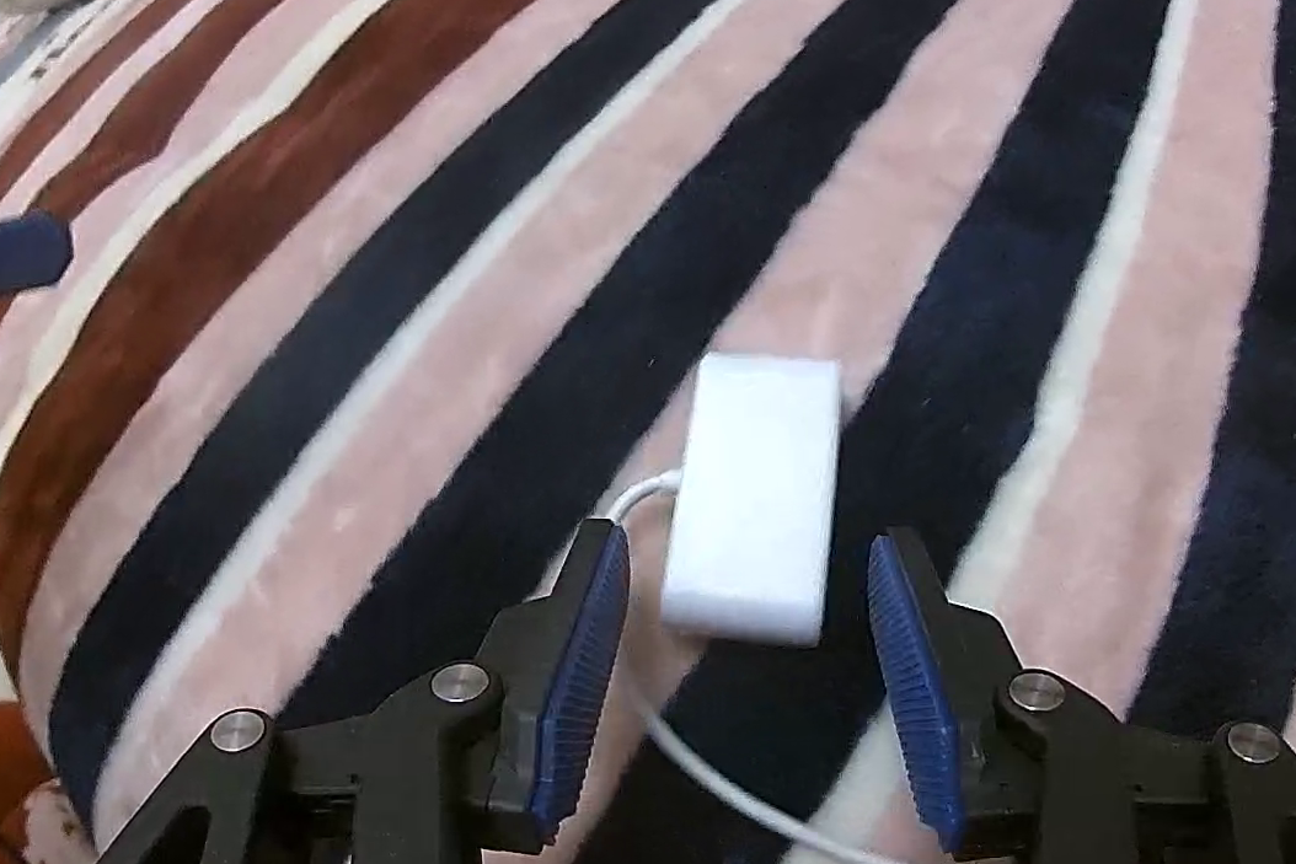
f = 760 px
The physical width of the small white adapter comes out to 2.6 cm.
Checking the small white adapter against the striped blanket at (1247,266), the farther from the camera turns out to be the striped blanket.
The overall length of the small white adapter works out to 5.1 cm.
